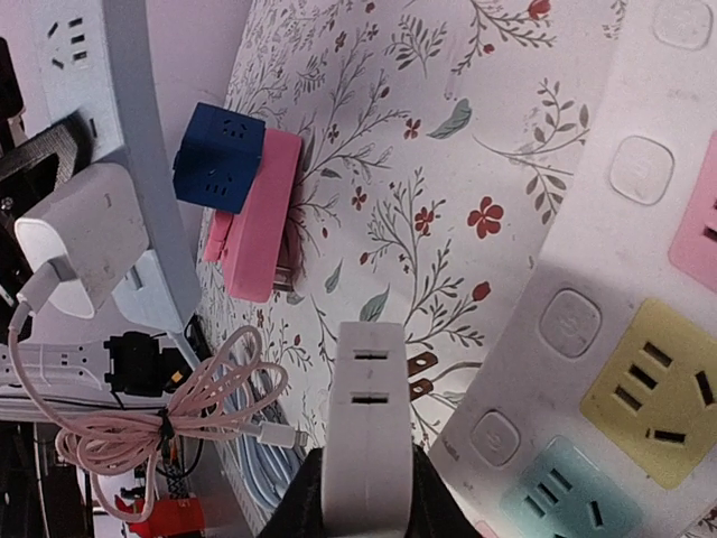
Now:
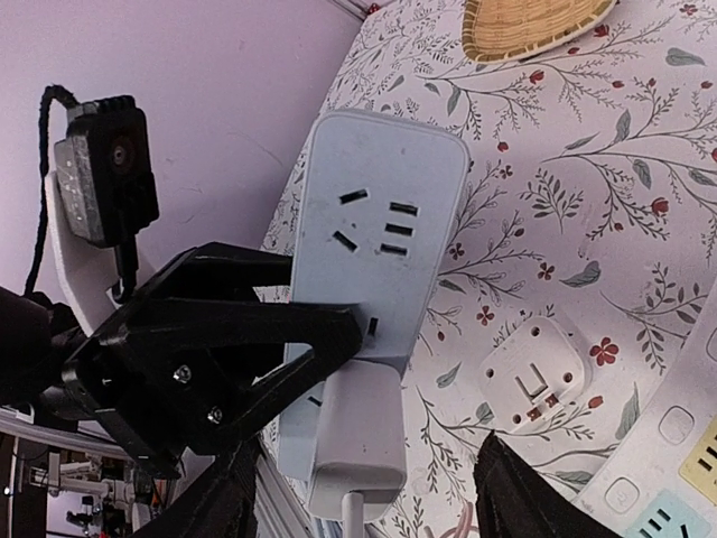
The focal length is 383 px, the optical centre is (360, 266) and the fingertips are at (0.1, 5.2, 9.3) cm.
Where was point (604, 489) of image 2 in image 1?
[469, 425]
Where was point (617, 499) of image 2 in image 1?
[489, 443]
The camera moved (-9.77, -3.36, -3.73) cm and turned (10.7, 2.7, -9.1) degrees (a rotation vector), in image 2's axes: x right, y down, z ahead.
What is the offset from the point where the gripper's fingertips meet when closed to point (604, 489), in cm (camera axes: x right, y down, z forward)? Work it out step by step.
Match in image 1: (469, 425)
Lens distortion: too large to triangulate
Estimated depth ≈ 13.6 cm
Right of the camera ≈ 11.7 cm
Down from the camera ≈ 10.7 cm
Offset = (right, down, depth) − fingertips = (11.7, 10.7, 13.6) − (0.1, 5.2, 9.3) = (11.6, 5.5, 4.3) cm
Between the fingers? no
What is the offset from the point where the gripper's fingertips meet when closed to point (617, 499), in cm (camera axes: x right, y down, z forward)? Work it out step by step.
Match in image 1: (489, 443)
Lens distortion: too large to triangulate
Estimated depth ≈ 12.8 cm
Right of the camera ≈ 12.1 cm
Down from the camera ≈ 10.9 cm
Offset = (right, down, depth) − fingertips = (12.1, 10.9, 12.8) − (0.1, 5.2, 9.3) = (12.0, 5.7, 3.5) cm
Between the fingers? no
